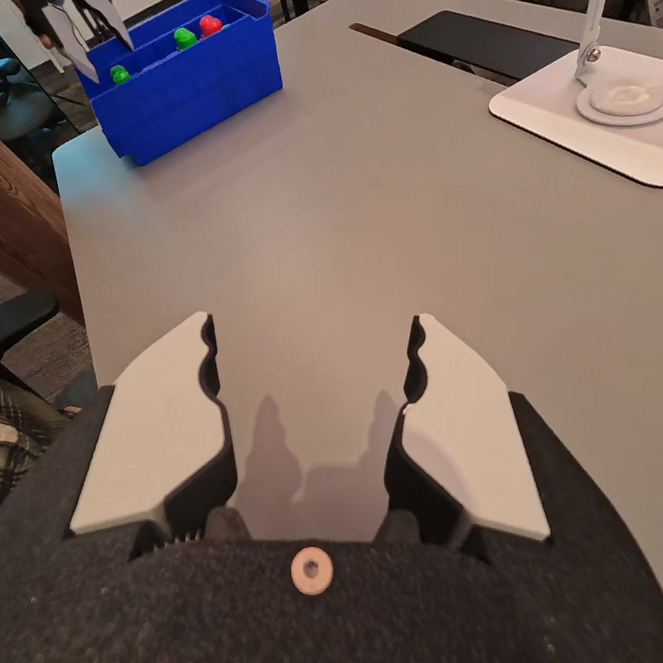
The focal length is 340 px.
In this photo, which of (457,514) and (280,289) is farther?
(280,289)

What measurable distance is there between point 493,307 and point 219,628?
28.8 cm

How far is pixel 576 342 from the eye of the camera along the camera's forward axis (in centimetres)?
25.6

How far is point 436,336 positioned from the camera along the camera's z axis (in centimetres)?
11.3

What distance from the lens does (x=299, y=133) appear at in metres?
0.476

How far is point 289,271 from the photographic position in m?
0.347

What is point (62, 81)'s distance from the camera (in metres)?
3.257

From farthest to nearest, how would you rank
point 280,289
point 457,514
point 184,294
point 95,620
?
point 184,294
point 280,289
point 457,514
point 95,620

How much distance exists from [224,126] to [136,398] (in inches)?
22.86

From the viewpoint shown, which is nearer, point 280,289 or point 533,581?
point 533,581

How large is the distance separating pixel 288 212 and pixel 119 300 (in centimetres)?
21.9

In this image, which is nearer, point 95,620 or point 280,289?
point 95,620

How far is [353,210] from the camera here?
376 millimetres

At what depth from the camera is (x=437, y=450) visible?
7.3 centimetres

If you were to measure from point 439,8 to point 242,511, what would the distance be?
790mm

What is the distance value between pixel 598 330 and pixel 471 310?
8.6 centimetres

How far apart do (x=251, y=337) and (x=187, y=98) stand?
0.410m

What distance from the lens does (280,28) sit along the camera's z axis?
686mm

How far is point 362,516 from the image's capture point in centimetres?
22.2

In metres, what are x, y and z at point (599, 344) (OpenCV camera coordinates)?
(0.191, 0.010, 0.253)

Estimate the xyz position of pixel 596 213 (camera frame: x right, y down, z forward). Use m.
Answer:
(0.232, -0.104, 0.312)

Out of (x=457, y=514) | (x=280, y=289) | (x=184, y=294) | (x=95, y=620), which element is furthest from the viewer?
(x=184, y=294)

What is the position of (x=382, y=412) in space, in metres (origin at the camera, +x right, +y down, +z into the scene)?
(0.037, 0.062, 0.255)
